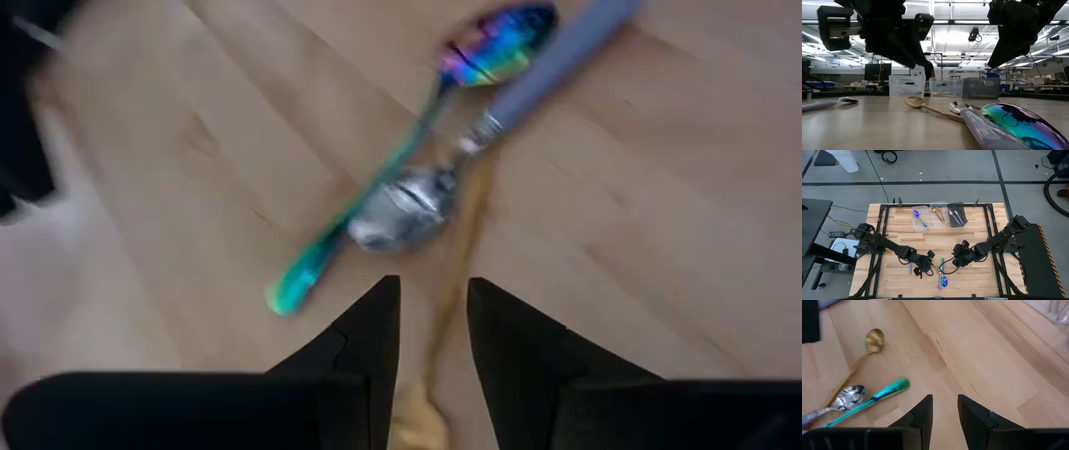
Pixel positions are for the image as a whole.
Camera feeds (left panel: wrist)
The depth of the iridescent spoon located at (493, 45) is 18.8 cm.
The fingertips would draw even with the silver spoon located at (401, 219) after a forward move of 7.5 cm.
Aligning the TCP with the silver spoon located at (401, 219) requires a shift to the left.
Relative to the gripper, the iridescent spoon located at (493, 45) is on the right.
Judging by the wrist camera, the tool tip reaches alignment with the iridescent spoon located at (493, 45) by moving up.
